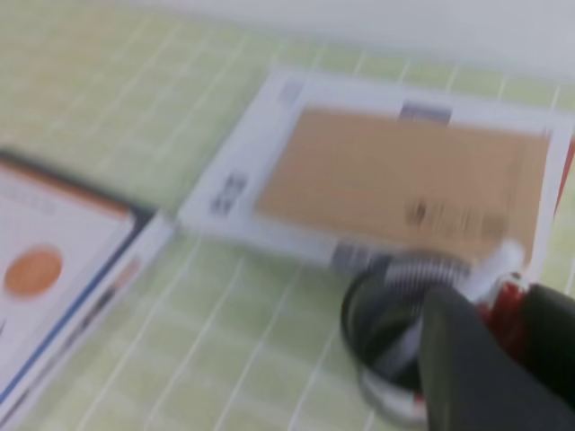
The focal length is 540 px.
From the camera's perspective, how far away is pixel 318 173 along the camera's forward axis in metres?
0.47

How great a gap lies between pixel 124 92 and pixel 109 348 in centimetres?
30.7

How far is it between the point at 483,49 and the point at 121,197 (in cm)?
38.3

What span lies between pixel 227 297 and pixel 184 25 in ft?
1.26

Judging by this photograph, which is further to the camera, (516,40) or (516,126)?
(516,40)

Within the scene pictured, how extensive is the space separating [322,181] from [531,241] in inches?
6.57

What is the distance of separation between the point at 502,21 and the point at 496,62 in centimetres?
4.9

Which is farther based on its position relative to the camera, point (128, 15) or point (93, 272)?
point (128, 15)

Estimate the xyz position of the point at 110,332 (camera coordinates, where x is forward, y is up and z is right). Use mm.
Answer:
(448, -83, -136)

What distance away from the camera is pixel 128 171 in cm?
54.5

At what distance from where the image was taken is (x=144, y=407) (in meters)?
0.41

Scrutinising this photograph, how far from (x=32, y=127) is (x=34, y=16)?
22.0 cm

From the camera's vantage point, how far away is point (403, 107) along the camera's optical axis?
50.6 centimetres

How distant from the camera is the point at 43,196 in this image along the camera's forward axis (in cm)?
50.3

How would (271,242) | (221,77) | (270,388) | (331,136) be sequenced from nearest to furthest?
1. (270,388)
2. (271,242)
3. (331,136)
4. (221,77)

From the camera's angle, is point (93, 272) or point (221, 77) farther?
point (221, 77)

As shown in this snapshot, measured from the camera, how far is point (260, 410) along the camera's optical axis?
15.53 inches

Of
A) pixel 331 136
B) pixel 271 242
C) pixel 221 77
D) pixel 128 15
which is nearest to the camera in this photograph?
pixel 271 242

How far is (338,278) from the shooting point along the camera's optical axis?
44.3 cm

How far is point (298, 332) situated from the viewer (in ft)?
1.39

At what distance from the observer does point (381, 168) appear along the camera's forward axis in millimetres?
460

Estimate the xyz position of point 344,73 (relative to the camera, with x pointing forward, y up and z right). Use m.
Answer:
(0.575, 0.166, 0.070)

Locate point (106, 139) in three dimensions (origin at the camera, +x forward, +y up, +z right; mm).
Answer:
(576, 96, -179)
